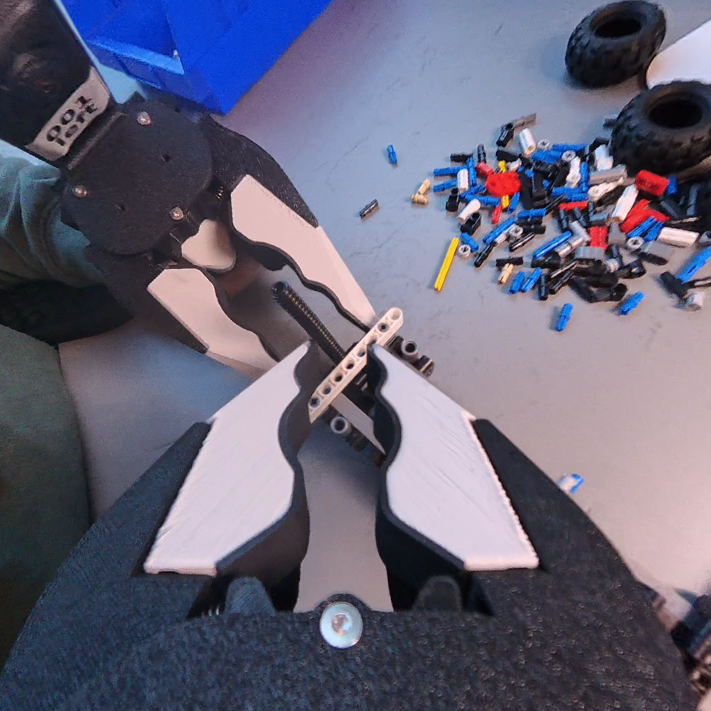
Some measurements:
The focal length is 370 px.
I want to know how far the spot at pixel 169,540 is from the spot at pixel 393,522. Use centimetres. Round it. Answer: about 4 centimetres
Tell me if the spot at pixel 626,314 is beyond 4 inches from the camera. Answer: yes
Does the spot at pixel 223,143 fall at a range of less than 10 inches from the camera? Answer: yes
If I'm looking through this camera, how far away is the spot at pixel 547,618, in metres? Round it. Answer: about 0.05 metres
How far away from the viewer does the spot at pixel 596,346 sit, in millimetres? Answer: about 211 millimetres
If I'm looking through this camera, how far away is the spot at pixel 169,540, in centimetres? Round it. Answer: about 6 centimetres
